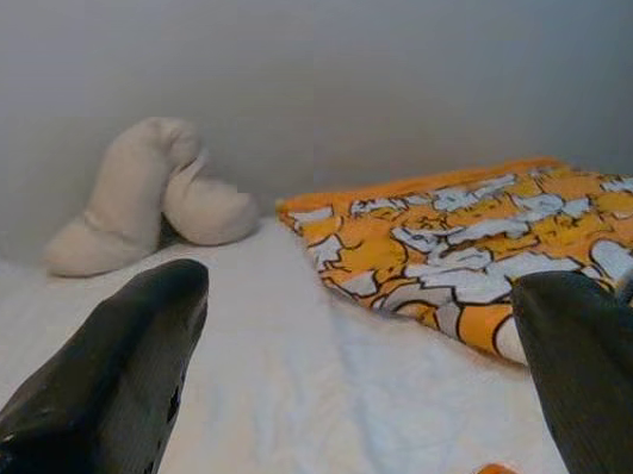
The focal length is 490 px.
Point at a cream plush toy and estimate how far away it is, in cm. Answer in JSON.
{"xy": [153, 163], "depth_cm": 102.8}
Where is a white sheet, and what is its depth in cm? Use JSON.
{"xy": [333, 417], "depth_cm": 48.1}
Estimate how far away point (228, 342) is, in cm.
65.2
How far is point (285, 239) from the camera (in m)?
1.015
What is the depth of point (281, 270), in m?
0.863
